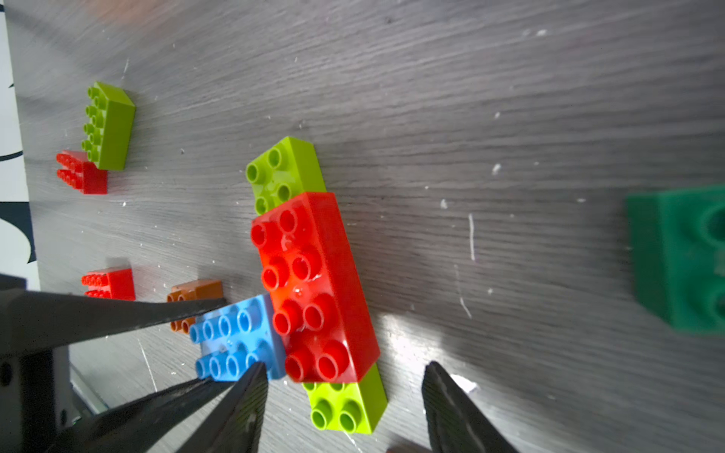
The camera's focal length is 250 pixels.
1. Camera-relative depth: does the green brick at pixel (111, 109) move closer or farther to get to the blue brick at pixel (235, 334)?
closer
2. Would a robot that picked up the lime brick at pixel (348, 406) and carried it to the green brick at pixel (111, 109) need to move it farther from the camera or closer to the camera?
farther
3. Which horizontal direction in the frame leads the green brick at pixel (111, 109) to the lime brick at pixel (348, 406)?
right
